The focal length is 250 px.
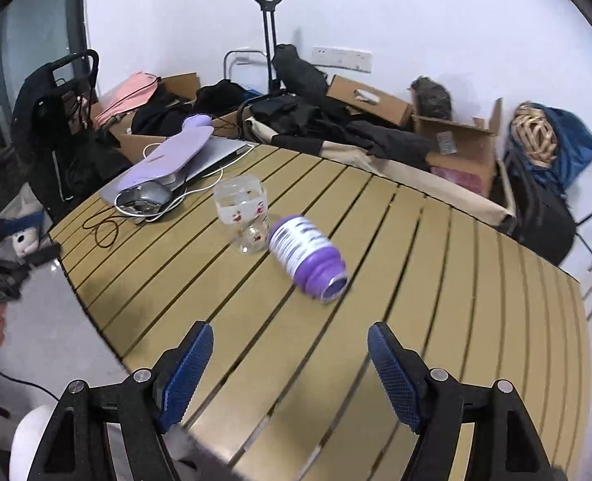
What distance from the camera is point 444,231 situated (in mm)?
385

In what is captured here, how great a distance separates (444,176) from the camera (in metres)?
0.502

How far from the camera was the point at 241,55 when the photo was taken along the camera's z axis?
0.975 m

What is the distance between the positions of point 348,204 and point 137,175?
40.0cm

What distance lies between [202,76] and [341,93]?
999 millimetres

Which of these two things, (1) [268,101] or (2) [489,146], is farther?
(1) [268,101]

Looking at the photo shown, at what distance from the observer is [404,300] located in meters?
0.293

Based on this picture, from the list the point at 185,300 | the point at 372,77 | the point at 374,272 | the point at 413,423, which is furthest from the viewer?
the point at 372,77

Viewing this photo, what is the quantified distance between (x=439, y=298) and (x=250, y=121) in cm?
68.3

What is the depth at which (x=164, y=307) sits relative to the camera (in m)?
0.284

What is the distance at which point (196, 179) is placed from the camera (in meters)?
0.491

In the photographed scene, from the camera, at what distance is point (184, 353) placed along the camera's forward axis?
0.262 feet

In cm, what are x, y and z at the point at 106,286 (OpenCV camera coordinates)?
(-28.8, 6.4, 30.1)

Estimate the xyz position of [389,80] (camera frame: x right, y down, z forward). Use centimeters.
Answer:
(35.8, -61.5, 78.3)

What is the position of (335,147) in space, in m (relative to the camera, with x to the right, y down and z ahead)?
(0.092, -0.218, 0.563)

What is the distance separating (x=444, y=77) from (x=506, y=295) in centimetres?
80.0

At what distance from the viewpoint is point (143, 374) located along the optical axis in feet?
0.216

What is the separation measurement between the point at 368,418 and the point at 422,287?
0.606 ft

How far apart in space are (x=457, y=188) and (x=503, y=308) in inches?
10.79

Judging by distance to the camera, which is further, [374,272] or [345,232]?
[345,232]

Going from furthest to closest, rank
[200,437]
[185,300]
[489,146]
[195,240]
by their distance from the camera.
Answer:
1. [489,146]
2. [195,240]
3. [185,300]
4. [200,437]

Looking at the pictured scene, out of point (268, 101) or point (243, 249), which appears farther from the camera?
point (268, 101)

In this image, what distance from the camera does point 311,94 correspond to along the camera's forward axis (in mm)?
742
